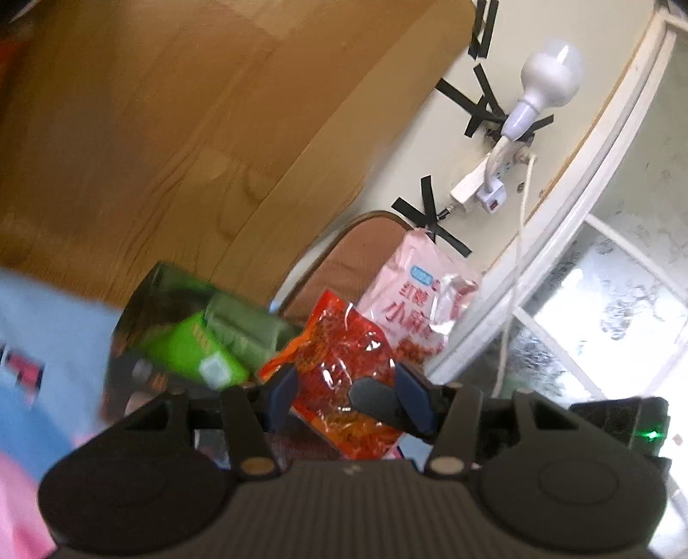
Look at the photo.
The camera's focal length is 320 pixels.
(1) Figure out the depth difference between point column 514, row 192 and the closer point column 517, row 53
(1) 9.6 cm
(2) 19.4 cm
(3) 4.7 cm
Solution: 2
(2) Compute the depth of point column 257, row 33 in camera coordinates.
(1) 40.7 cm
(2) 19.9 cm
Solution: 2
(3) What's the straight distance from point column 257, row 33 over to point column 358, row 161?
(1) 17.5 cm
(2) 11.1 cm
Solution: 1
(4) What is the distance between the camera and point column 150, row 192?
(1) 12.2 cm
(2) 25.3 cm
Solution: 2
(5) What's the depth of point column 358, row 161 in this frame?
(1) 32.6 cm
(2) 14.9 cm
Solution: 1
